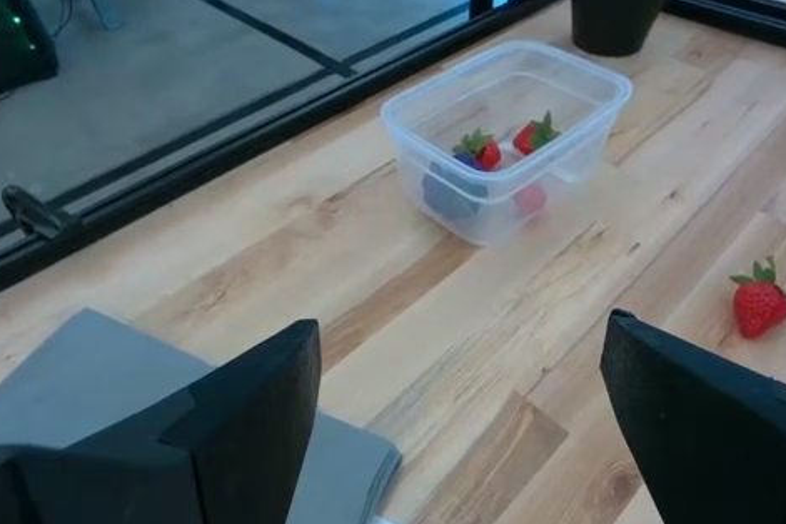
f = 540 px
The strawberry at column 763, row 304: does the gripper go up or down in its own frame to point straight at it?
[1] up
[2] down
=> 2
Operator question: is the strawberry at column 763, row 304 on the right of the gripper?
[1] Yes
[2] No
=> 1
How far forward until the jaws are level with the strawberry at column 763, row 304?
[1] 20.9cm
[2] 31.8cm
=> 1
